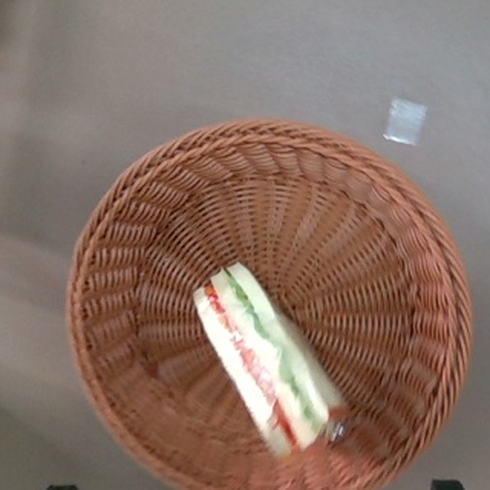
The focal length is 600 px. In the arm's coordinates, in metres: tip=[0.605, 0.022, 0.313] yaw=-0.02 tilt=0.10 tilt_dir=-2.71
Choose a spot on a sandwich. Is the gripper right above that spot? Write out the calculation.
Sandwich: at (265, 359)
Going straight down, the gripper lands at: (312, 259)
Offset right in the picture ~ -0.027 m
Offset up in the picture ~ -0.053 m
Picture right, in the arm's axes = (cos(yaw), sin(yaw)) = (cos(-0.02), sin(-0.02)) = (1.000, -0.020)
Picture up, in the arm's axes = (-sin(yaw), cos(yaw)) = (0.020, 1.000)
Move = offset right * picture right + offset up * picture up = -0.027 * (1.000, -0.020) + (-0.053) * (0.020, 1.000) = (-0.028, -0.052) m
Goal = tip + move = (0.605, 0.022) + (-0.028, -0.052) = (0.577, -0.030) m
Distance to move = sqrt((-0.028)**2 + (-0.052)**2) = 0.059 m
Lined up (within 0.02 m)? 0.059 >= 0.02, so no
